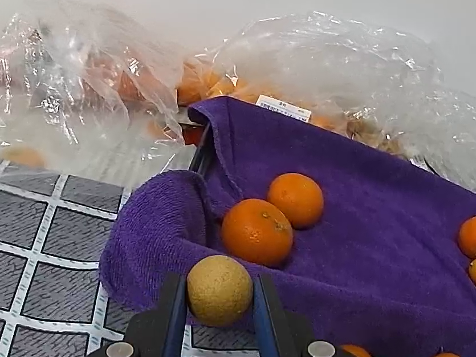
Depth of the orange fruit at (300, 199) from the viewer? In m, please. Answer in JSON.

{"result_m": 0.227}

